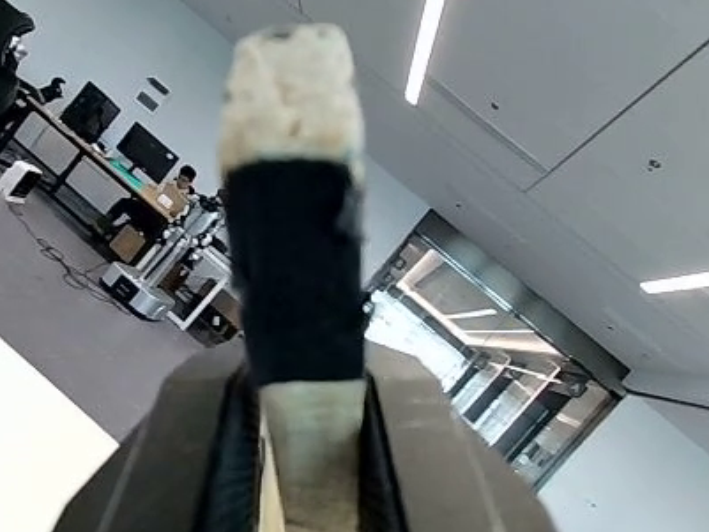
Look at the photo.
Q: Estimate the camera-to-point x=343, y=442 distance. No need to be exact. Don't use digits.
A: Seven centimetres.
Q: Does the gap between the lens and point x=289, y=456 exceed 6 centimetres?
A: Yes.
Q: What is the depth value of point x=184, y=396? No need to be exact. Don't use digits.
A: Seven centimetres.
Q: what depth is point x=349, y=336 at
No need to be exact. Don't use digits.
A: Six centimetres.
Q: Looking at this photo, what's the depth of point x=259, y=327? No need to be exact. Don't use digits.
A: Six centimetres.
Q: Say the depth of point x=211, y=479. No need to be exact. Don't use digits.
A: Six centimetres.
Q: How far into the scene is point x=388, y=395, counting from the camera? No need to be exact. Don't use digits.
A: Seven centimetres.
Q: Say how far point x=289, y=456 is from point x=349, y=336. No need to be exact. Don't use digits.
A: Two centimetres.
